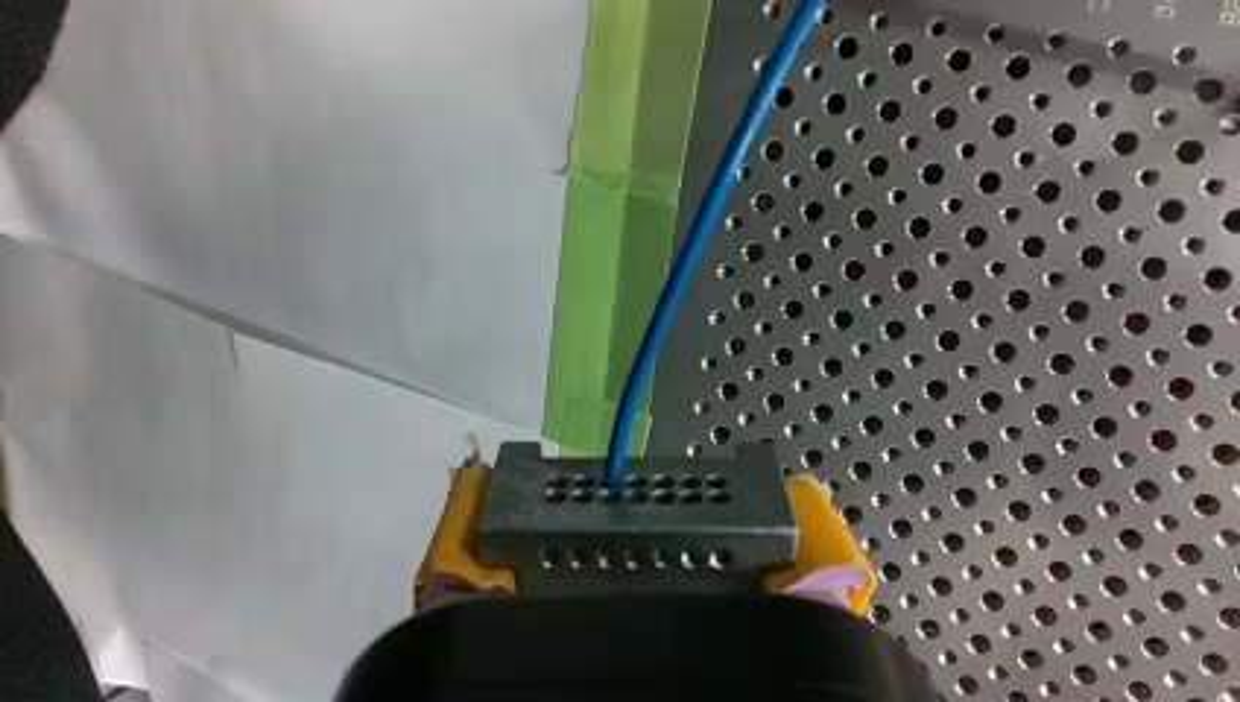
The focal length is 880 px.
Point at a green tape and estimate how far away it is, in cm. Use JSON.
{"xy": [647, 33], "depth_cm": 35.3}
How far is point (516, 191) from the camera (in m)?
0.389
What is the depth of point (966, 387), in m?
0.341
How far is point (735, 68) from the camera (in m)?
0.344
